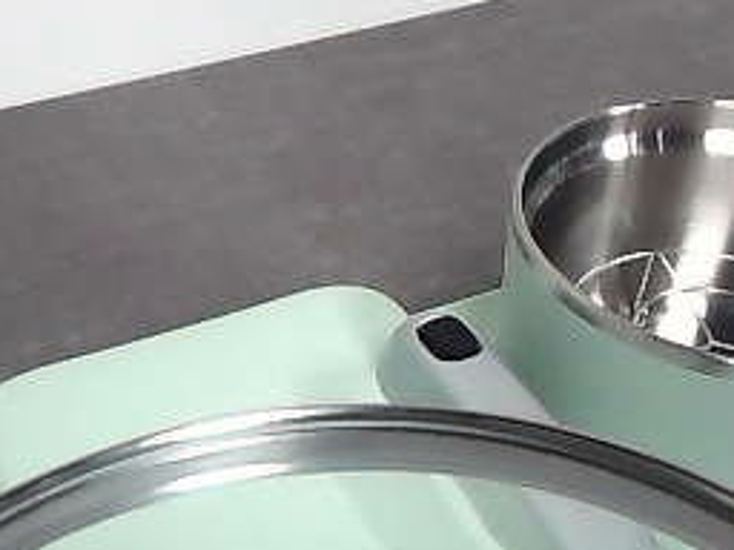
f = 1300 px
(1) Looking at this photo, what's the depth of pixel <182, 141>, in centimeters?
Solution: 73.3 cm, roughly.
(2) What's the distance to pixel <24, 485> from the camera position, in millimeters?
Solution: That's 166 mm.
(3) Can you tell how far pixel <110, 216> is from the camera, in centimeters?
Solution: Pixel <110, 216> sits about 67.3 cm away.
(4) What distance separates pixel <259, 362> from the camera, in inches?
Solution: I'd say 18.2 in.
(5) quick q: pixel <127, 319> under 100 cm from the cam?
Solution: yes
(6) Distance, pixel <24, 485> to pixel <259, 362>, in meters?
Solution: roughly 0.297 m
